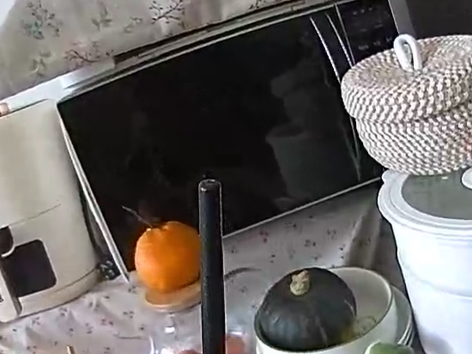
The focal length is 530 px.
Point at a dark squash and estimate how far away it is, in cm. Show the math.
Pixel: (307, 310)
Edge pixels: (258, 309), (355, 309)
Size in pixels = 355 − 258 = 97 px
Physical size ≈ 10.0 cm
Depth = focal length × physical size ÷ size in pixels = 530 × 10.0 ÷ 97 = 54.6 cm
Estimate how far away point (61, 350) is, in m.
0.753
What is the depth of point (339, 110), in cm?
65.8
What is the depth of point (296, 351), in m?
0.491
